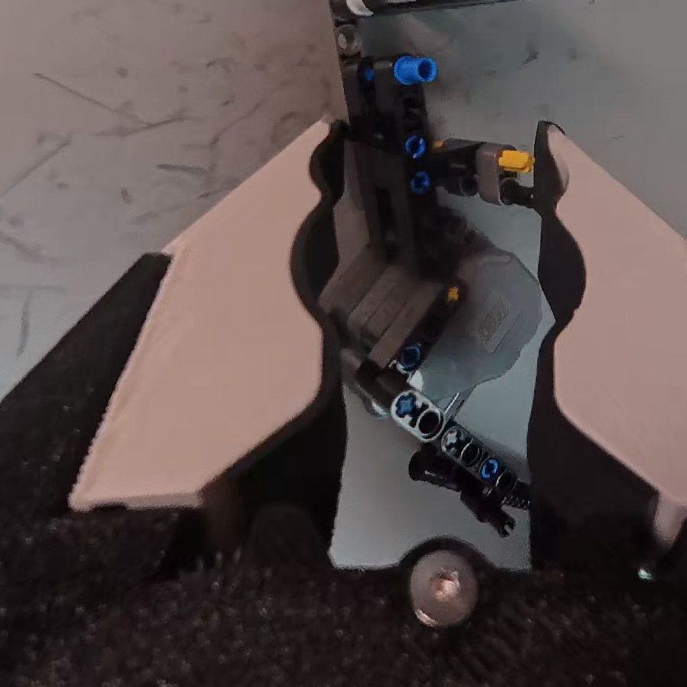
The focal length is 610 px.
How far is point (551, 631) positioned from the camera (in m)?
0.054

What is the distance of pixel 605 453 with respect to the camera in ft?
0.223

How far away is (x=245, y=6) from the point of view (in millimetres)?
144

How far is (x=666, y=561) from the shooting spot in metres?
0.068

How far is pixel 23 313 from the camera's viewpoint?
0.538ft

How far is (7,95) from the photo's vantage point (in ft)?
0.476

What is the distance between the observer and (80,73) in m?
0.145

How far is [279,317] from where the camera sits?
8.7 centimetres

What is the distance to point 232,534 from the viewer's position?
0.075m
